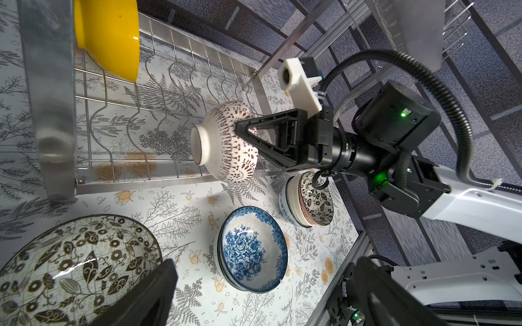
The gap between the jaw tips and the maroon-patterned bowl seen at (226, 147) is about 146mm.
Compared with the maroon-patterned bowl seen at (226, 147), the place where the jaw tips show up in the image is lower.
